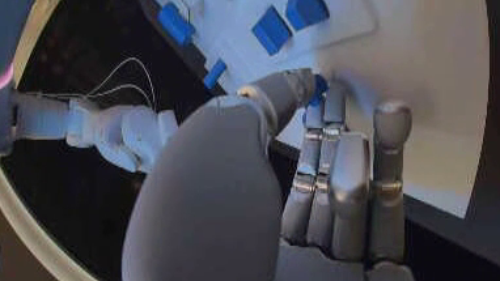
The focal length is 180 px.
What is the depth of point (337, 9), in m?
0.07
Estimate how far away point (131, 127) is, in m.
0.27
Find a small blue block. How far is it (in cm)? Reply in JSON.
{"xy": [272, 30], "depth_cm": 10.3}
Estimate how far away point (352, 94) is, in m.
0.12
